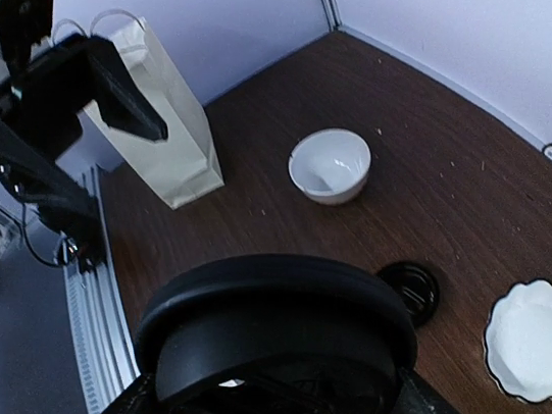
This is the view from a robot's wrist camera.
Say the depth of point (371, 69).
(1) 15.2 inches (2) 44.3 inches (3) 26.0 inches
-> (3)
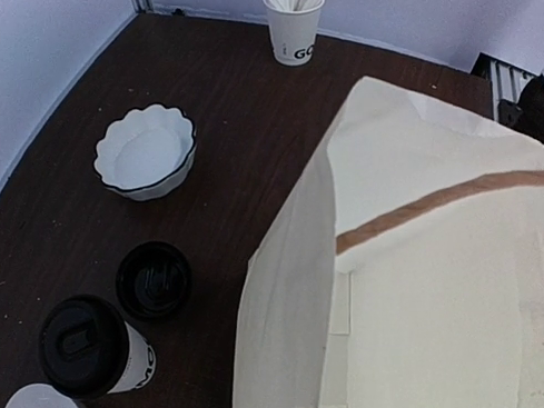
Say the depth of point (80, 226).
(1) 6.8 inches (2) 11.0 inches (3) 17.8 inches (4) 28.8 inches
-> (3)
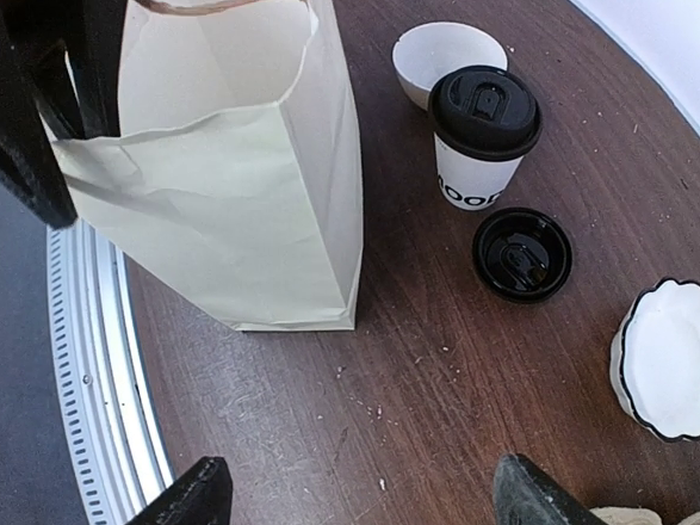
Say the depth of point (458, 112).
(1) 10.3 inches (2) 1.0 inches (3) 2.2 inches (4) 4.7 inches
-> (1)
